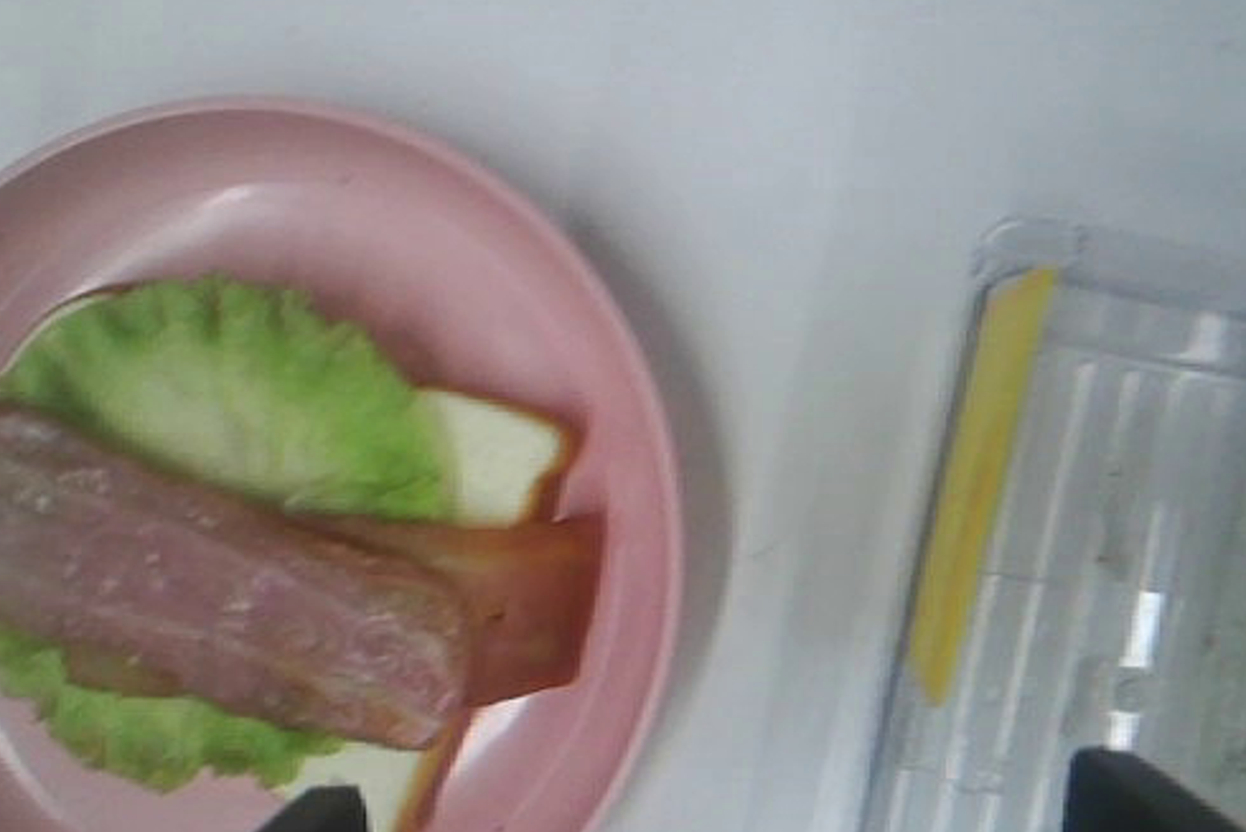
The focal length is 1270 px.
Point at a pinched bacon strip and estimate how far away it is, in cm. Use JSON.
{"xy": [26, 525], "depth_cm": 28.8}
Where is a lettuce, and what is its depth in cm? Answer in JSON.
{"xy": [214, 377], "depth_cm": 29.3}
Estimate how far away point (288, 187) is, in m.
0.307
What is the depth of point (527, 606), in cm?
29.6
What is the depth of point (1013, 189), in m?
0.314
